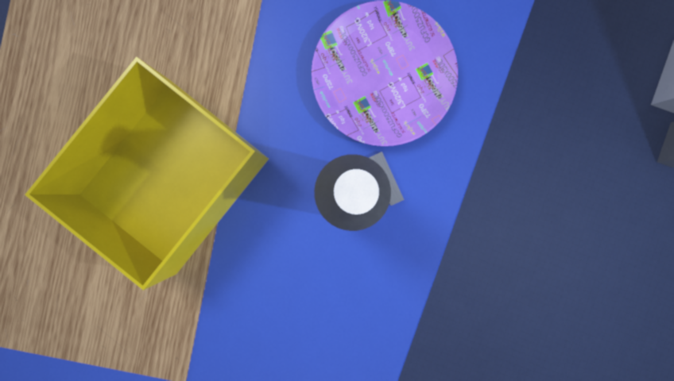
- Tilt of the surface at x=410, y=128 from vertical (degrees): 59
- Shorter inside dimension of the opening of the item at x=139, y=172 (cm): 14.8
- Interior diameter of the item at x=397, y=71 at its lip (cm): 16.9
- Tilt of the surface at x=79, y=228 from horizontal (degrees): 89
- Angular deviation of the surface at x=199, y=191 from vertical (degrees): 90
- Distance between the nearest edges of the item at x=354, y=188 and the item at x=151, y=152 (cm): 7.3
